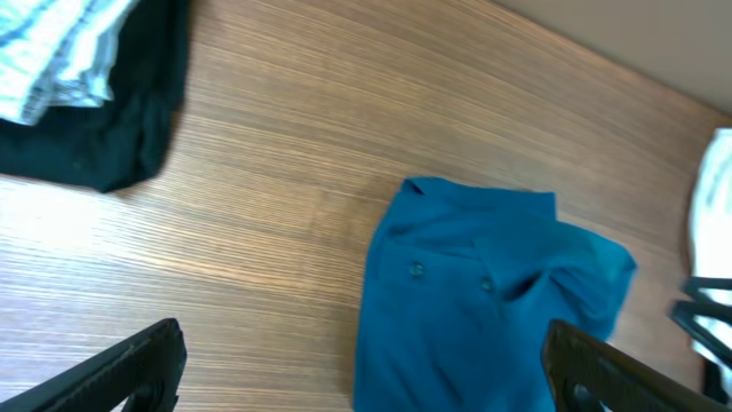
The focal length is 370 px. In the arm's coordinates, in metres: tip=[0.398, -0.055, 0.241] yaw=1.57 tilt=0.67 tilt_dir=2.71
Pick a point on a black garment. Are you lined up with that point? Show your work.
Black garment: pixel (95, 148)
Spot straight below the gripper: (274, 281)
Gap right in the image: about -0.137 m
Gap up in the image: about 0.100 m
Image right, in the arm's axes = (cos(yaw), sin(yaw)) = (cos(1.57), sin(1.57)) = (0.001, 1.000)
Image up, in the arm's axes = (-sin(yaw), cos(yaw)) = (-1.000, 0.001)
Move = gap right * image right + gap up * image up = -0.137 * (0.001, 1.000) + 0.100 * (-1.000, 0.001) = (-0.100, -0.137) m
Target = tip + move = (0.398, -0.055) + (-0.100, -0.137) = (0.298, -0.192) m
Distance to move = sqrt((-0.100)^2 + (-0.137)^2) = 0.170 m
Lined up (within 0.02 m)? 0.170 >= 0.02, so no
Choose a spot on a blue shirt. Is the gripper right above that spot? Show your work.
Blue shirt: pixel (484, 269)
Spot straight below the gripper: (274, 281)
Gap right in the image: about 0.210 m
Gap up in the image: about 0.012 m
Image right, in the arm's axes = (cos(yaw), sin(yaw)) = (cos(1.57), sin(1.57)) = (0.001, 1.000)
Image up, in the arm's axes = (-sin(yaw), cos(yaw)) = (-1.000, 0.001)
Move = gap right * image right + gap up * image up = 0.210 * (0.001, 1.000) + 0.012 * (-1.000, 0.001) = (-0.012, 0.210) m
Target = tip + move = (0.398, -0.055) + (-0.012, 0.210) = (0.386, 0.155) m
Distance to move = sqrt((-0.012)^2 + 0.210^2) = 0.210 m
Lined up (within 0.02 m)? 0.210 >= 0.02, so no
